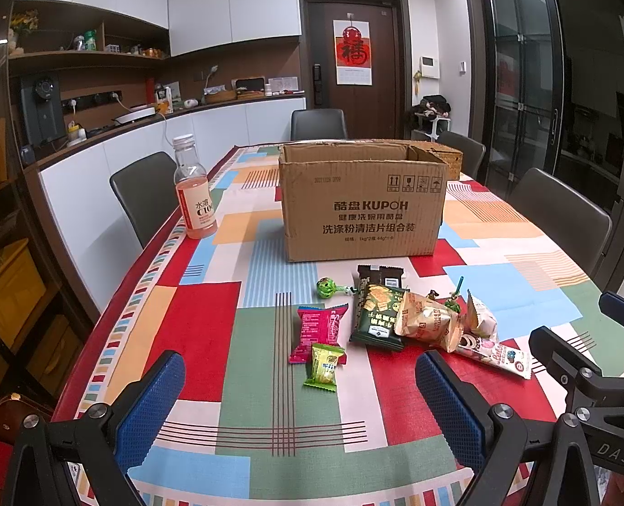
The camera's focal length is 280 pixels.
Input: Please tell me whether the worktop near <213, 319> or the lime-green sweet near <326, 366> is farther from the camera.
Output: The worktop
Input: The dark green bag near <379, 319> — depth?
Output: 28 centimetres
Input: Depth to the box near <363, 205>, please.
Output: 37 centimetres
Input: What's the depth to pixel <97, 385>?
Output: 22 centimetres
Input: Out of pixel <223, 414> and the pink packet near <317, 332>, which is closer in?
Output: Pixel <223, 414>
Input: Need to know how much deeper pixel <119, 229> is than pixel <476, 221>.
Output: 49 centimetres
Input: Find the distance between pixel <139, 329> and the camera.
Output: 30 centimetres
Input: What's the z-distance of pixel <420, 401> from the camera?
Output: 22 centimetres
